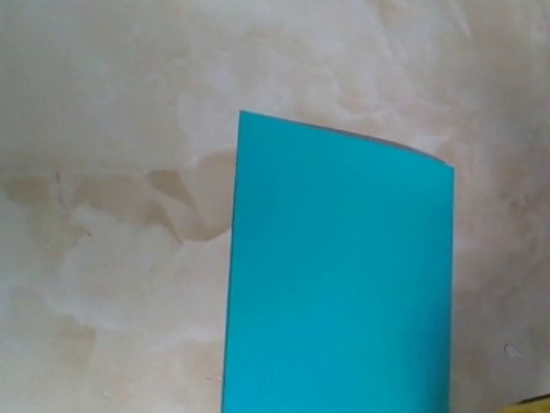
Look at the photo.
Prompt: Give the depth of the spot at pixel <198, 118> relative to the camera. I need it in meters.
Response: About 0.182 metres.

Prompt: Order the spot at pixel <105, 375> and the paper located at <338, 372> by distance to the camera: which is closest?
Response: The spot at pixel <105, 375>.

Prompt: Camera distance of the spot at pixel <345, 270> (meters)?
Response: About 0.207 metres.

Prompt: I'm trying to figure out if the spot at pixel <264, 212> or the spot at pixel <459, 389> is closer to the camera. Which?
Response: The spot at pixel <264, 212>.

